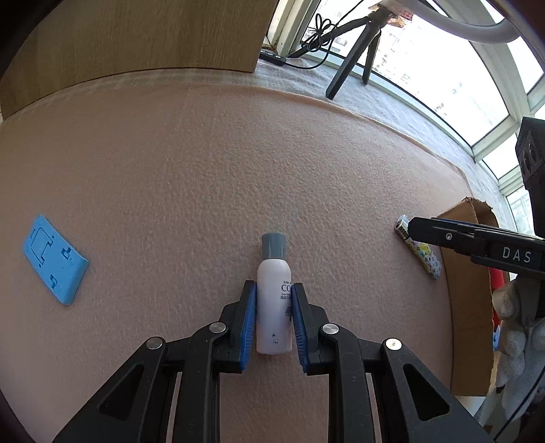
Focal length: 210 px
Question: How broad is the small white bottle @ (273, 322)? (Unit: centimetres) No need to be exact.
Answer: 2cm, roughly.

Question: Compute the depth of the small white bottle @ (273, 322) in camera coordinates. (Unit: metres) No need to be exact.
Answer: About 0.11m from the camera.

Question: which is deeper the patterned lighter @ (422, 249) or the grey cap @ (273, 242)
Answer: The patterned lighter, it's more distant.

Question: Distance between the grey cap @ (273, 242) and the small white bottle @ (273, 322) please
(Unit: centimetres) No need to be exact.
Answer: I get 5cm.

